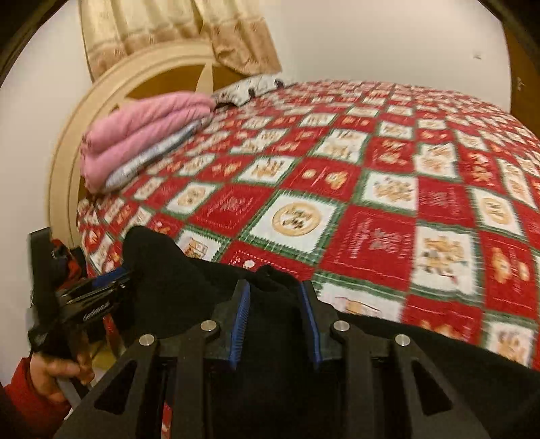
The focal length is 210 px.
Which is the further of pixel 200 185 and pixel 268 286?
pixel 200 185

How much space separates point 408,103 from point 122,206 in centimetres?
92.5

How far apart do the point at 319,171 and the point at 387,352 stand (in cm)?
26.5

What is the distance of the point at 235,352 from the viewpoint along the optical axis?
0.067 metres

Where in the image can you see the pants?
(162, 270)

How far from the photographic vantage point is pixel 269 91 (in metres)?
0.990

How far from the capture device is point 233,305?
91 mm

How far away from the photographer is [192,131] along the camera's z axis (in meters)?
0.672

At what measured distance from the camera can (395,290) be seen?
0.148m

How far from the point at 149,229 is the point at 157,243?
52mm

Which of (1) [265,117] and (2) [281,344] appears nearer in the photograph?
(2) [281,344]

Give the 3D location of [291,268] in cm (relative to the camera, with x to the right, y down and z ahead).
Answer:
(1.8, 3.4, 18.9)

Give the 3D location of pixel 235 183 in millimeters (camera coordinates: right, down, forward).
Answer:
(-58, -77, 317)

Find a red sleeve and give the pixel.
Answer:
(27,398)

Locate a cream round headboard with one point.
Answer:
(66, 152)

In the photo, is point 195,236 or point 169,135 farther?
point 169,135

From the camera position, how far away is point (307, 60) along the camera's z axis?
4.890 ft

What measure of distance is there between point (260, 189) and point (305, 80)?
2.026 metres

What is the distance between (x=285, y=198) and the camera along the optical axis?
0.845ft

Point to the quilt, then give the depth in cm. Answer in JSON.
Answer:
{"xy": [372, 220], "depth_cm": 20.6}

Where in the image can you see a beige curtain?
(203,26)

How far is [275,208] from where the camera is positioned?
24.8cm
